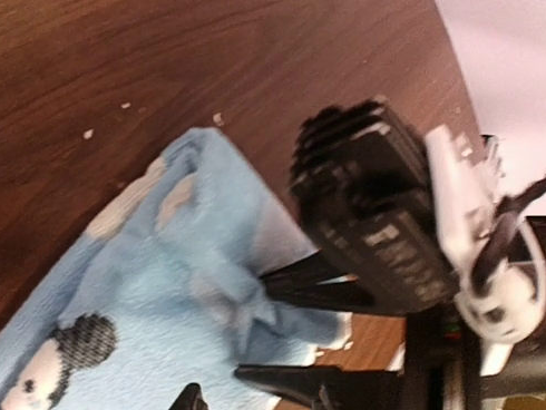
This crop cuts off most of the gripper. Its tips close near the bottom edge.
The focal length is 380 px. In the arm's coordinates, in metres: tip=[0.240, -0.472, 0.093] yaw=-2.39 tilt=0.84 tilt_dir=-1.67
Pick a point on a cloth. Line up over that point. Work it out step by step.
Cloth: at (152, 306)
Where the gripper would land: (158, 346)
Offset right in the picture ≈ -0.002 m
Offset up in the picture ≈ 0.017 m
Picture right, in the arm's axes = (cos(yaw), sin(yaw)) = (cos(-2.39), sin(-2.39)) = (-0.731, -0.683)
Picture up, in the arm's axes = (-sin(yaw), cos(yaw)) = (0.683, -0.731)
Move = offset right × picture right + offset up × picture up = -0.002 × (-0.731, -0.683) + 0.017 × (0.683, -0.731) = (0.013, -0.011) m
New position = tip + move = (0.240, -0.472) + (0.013, -0.011) = (0.253, -0.483) m
Length of the move = √(0.013² + (-0.011)²) = 0.017 m
Lined up before moving (within 0.02 m)? 0.017 < 0.02, so yes
